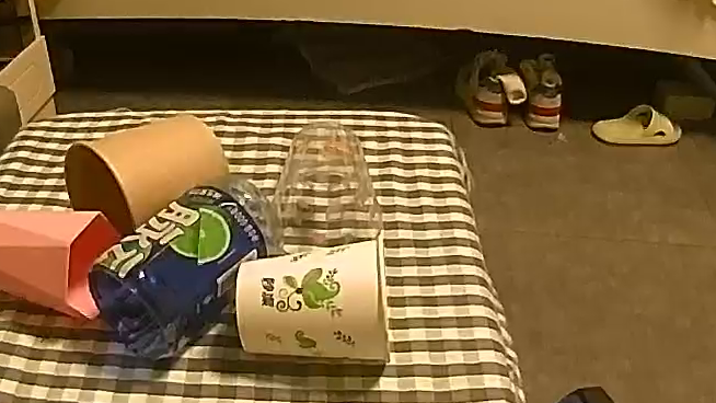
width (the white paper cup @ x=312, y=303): 80 millimetres
